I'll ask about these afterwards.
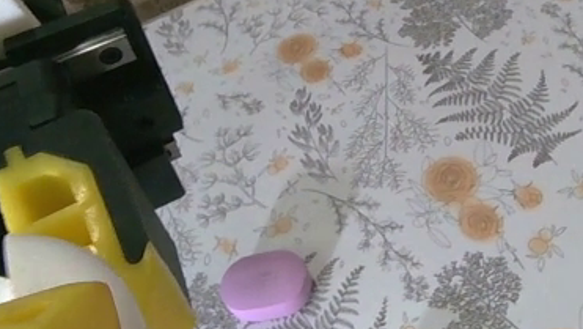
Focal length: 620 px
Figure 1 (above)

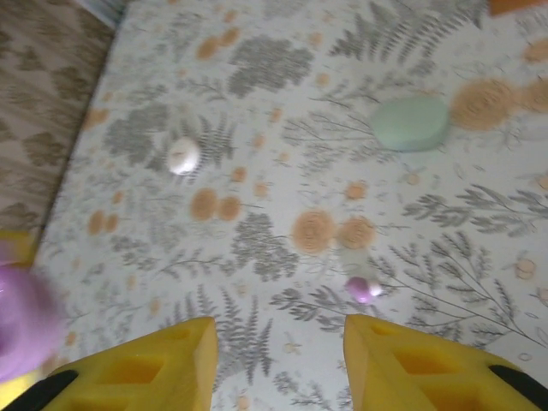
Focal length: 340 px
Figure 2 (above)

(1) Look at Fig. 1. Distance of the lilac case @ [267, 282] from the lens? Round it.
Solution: I'd estimate 40 centimeters.
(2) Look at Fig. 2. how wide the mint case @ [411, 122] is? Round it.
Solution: I'd estimate 6 centimeters.
